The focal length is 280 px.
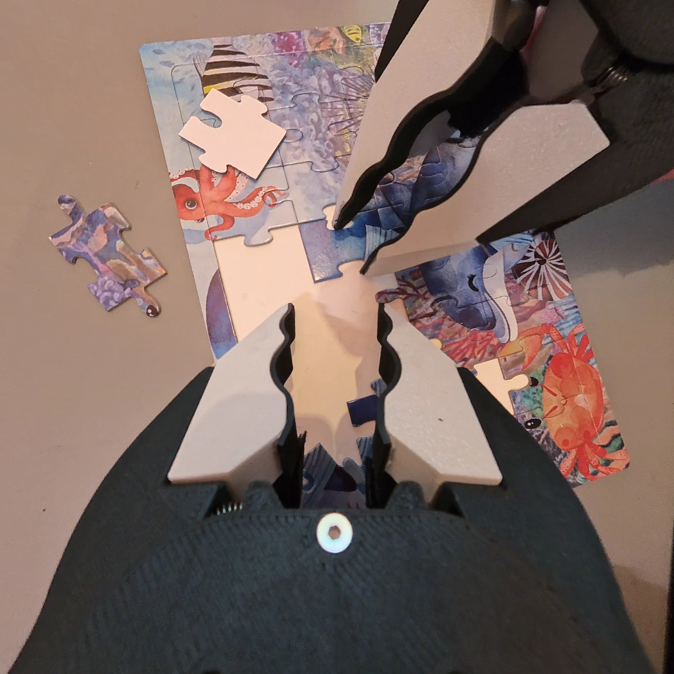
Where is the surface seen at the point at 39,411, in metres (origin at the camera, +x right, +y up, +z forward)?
(-0.141, -0.035, 0.134)

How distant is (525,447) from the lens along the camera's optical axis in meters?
0.068

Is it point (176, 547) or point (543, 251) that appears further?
point (543, 251)

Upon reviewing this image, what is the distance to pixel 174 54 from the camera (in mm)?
159

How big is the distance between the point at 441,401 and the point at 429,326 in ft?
0.292

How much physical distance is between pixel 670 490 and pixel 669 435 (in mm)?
32

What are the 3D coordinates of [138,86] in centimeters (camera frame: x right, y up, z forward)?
(-10.9, 13.7, 15.4)

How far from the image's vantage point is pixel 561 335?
17.3 cm

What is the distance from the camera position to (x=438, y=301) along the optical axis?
0.541 feet

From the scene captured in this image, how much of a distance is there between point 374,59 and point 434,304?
0.512 feet

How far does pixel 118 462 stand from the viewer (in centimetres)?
6.4

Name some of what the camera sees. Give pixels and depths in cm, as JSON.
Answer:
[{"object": "sea-picture puzzle board", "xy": [157, 91], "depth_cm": 15.5}]

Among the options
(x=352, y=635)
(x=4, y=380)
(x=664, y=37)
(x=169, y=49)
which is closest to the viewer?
(x=352, y=635)

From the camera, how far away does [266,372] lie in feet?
0.296

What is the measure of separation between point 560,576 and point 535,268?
0.174m

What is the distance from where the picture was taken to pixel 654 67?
0.216 feet

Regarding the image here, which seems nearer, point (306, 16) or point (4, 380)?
point (4, 380)

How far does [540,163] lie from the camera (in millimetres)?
85
